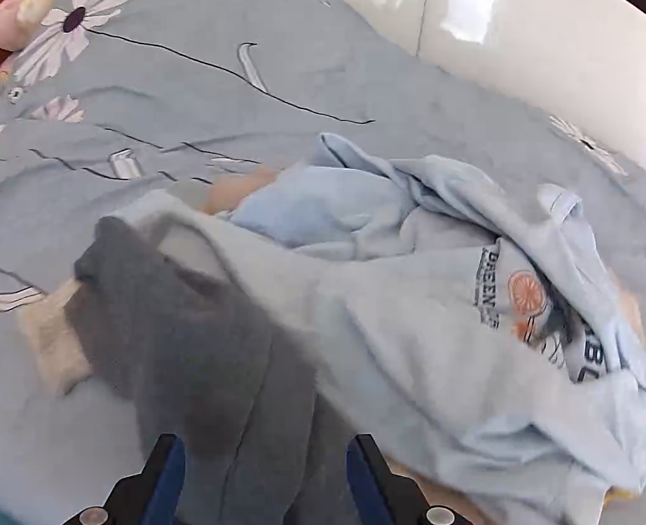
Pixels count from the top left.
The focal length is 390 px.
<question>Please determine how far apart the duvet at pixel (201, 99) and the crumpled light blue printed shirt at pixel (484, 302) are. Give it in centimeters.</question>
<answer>Roughly 42.3 cm</answer>
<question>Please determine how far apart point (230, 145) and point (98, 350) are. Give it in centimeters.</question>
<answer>Roughly 31.3 cm</answer>
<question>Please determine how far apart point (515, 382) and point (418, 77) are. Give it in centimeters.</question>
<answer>Roughly 74.4 cm</answer>
